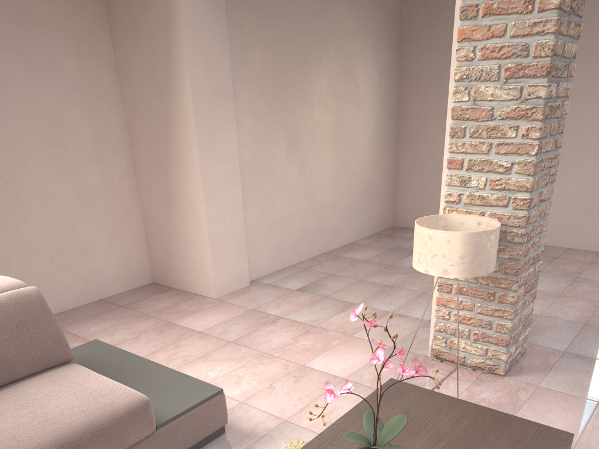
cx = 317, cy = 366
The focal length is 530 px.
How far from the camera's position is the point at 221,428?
2.42 meters

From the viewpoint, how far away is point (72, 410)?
1.90m

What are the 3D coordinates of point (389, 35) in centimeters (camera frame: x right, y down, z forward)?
(70, -321, 516)

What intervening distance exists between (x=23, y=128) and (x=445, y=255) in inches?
113

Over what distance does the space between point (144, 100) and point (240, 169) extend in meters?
0.80

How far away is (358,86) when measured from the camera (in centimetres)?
497

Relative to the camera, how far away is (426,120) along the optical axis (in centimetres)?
549

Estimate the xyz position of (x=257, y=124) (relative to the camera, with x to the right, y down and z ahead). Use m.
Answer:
(-0.46, -1.86, 4.08)

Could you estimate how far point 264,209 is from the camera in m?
4.39

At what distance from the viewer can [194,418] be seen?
2.23 meters

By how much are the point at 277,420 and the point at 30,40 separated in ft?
9.52

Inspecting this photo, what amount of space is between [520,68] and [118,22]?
2798 mm

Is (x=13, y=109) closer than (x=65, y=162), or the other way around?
(x=13, y=109)

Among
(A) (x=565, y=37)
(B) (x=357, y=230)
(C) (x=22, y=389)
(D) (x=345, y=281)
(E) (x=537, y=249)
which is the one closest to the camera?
(C) (x=22, y=389)

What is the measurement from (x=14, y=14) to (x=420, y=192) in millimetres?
3964

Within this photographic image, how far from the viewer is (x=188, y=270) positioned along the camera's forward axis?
4154 millimetres

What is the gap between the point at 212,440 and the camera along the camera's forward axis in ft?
7.85

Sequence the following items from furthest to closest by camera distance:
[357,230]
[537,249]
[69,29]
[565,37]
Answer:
[357,230]
[69,29]
[537,249]
[565,37]

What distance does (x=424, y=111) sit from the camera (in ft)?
18.0

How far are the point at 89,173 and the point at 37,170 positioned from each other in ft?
1.21

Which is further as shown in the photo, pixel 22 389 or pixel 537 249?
pixel 537 249

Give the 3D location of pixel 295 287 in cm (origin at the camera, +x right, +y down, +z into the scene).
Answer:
(-18, -64, 429)

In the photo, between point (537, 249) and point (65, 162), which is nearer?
point (537, 249)
